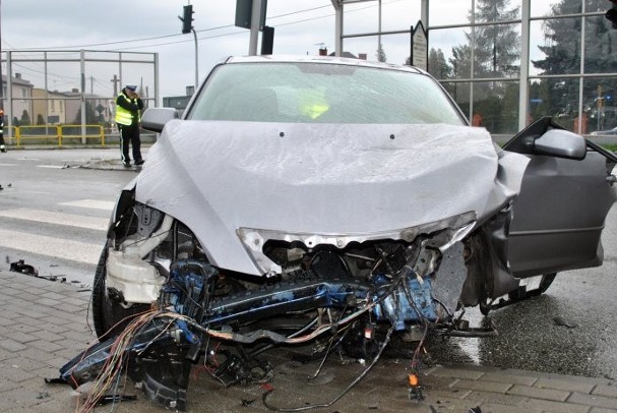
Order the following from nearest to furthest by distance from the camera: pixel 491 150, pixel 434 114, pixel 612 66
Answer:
1. pixel 491 150
2. pixel 434 114
3. pixel 612 66

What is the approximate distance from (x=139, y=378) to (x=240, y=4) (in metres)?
11.0

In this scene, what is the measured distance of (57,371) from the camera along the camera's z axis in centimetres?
402

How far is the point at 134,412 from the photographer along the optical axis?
3491mm

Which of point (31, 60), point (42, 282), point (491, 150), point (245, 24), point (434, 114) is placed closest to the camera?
point (491, 150)

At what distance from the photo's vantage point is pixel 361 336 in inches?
145

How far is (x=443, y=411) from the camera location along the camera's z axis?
349 centimetres

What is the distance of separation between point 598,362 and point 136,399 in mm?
2572

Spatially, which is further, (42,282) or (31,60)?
(31,60)

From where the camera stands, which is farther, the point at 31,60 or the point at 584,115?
the point at 31,60

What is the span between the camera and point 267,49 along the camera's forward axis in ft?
46.2

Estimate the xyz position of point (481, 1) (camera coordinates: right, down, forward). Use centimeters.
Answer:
(527, -625, 2252)

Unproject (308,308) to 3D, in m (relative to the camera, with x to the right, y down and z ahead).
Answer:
(0.00, 0.46, 3.32)

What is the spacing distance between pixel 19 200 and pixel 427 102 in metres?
8.50

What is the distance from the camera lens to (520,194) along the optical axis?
4.03 m

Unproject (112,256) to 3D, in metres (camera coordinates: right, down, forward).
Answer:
(-0.93, 0.24, 3.51)

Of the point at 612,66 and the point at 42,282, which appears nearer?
the point at 42,282

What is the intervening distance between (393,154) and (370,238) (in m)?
0.85

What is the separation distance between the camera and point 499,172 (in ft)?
12.6

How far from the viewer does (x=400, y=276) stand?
11.1ft

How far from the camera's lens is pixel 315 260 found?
3.74m

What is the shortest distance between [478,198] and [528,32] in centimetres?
2007

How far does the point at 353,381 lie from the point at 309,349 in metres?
0.65
